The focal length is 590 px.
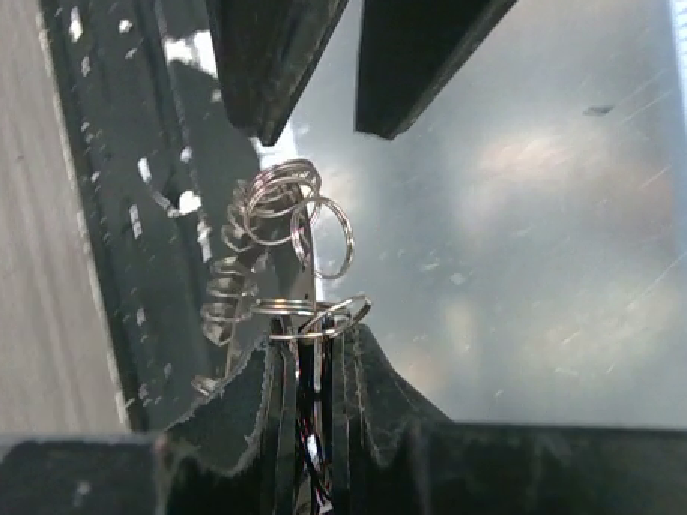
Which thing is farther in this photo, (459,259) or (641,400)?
(641,400)

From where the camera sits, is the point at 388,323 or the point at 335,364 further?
the point at 388,323

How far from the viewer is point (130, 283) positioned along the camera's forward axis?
1.187ft

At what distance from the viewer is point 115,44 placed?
0.355 metres

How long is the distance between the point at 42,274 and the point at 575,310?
0.377m

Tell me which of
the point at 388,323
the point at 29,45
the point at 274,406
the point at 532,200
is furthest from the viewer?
the point at 532,200

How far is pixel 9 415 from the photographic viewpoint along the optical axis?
0.343m

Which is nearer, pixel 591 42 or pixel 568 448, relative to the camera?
pixel 568 448

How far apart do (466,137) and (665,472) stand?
0.412m

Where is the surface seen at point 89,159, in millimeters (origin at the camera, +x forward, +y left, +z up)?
(353, 154, 59)

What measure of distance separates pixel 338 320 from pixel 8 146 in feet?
0.961

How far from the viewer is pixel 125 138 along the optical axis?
0.358m

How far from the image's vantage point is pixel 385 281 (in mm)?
411

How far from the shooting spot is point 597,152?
462 millimetres

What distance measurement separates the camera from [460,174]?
0.426 metres

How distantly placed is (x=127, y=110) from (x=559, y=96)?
1.025 feet

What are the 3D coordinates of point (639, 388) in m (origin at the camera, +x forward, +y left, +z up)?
(0.482, -0.241, -0.106)

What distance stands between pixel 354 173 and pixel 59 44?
0.650 feet

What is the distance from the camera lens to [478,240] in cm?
43.3

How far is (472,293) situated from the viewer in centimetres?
43.2

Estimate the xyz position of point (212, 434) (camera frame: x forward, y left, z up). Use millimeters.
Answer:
(75, 17, -23)

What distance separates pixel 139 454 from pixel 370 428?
4.9cm

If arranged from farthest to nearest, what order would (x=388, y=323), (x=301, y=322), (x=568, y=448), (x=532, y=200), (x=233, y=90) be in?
(x=532, y=200), (x=388, y=323), (x=301, y=322), (x=233, y=90), (x=568, y=448)
